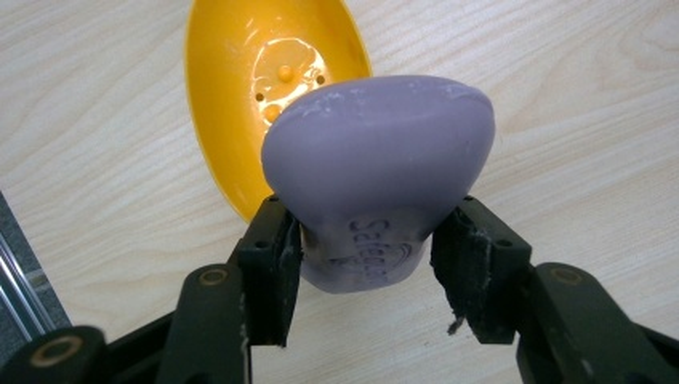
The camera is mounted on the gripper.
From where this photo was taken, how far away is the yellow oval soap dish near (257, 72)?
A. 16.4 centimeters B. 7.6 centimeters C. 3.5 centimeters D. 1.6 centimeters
A.

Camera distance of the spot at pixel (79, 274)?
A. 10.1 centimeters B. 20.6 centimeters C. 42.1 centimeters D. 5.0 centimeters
B.

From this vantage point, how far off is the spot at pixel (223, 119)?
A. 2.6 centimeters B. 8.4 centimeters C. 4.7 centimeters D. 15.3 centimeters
D.

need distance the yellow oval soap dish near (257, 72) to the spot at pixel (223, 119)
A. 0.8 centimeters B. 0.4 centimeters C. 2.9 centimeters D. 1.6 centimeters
C.

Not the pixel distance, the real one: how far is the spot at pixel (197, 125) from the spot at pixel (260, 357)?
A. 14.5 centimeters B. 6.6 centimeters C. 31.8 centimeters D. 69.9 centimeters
A.

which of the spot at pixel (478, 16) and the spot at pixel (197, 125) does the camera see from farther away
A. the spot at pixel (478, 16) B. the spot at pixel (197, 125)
A.

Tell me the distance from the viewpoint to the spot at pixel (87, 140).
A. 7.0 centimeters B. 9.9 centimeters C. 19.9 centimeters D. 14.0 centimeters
C.

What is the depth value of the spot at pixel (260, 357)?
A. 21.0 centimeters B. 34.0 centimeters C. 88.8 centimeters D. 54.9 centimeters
A.

